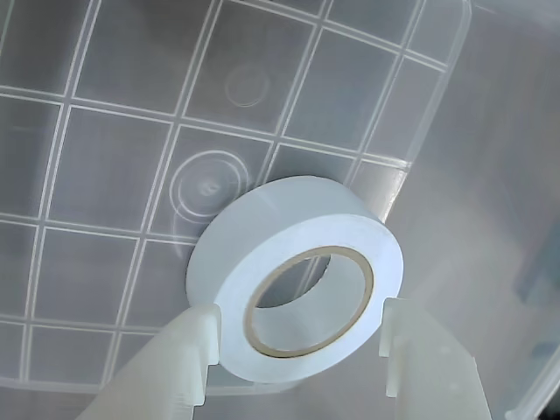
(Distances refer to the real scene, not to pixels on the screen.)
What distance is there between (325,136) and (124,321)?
0.980 feet

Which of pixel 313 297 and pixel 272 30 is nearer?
pixel 272 30

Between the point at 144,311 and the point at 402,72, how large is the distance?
1.223 feet

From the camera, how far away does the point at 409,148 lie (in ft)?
0.791

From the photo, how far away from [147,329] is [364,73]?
1.177 ft

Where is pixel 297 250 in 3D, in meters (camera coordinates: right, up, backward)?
(0.022, -0.037, -0.192)

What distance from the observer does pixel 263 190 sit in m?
0.210

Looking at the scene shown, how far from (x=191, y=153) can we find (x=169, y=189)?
0.041 m

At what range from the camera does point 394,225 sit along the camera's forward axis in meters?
0.267

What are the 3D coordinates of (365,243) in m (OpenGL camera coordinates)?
(0.088, -0.033, -0.208)

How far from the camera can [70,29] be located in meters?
0.156

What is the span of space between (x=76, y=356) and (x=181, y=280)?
153 mm

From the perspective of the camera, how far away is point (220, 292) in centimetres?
18.6

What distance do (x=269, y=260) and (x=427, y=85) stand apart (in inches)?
9.54

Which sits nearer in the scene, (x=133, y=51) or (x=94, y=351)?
(x=133, y=51)

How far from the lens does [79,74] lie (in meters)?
0.166

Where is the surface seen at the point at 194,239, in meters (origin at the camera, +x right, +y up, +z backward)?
(-0.083, -0.031, -0.226)

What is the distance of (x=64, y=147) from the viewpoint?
0.591 feet

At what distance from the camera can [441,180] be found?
0.859 ft

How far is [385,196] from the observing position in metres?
0.254
